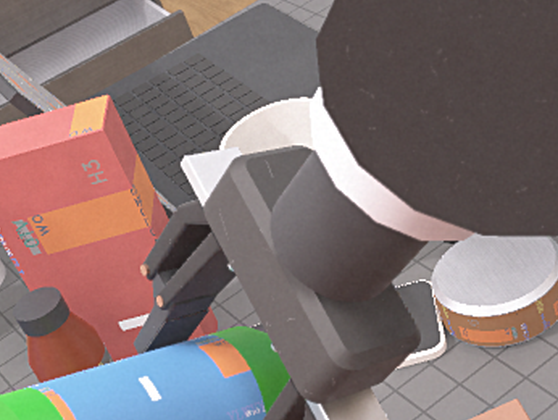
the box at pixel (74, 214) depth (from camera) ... 783 millimetres
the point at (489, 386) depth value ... 751 millimetres
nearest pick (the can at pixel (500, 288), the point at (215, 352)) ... The point at (215, 352)
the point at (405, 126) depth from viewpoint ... 323 millimetres
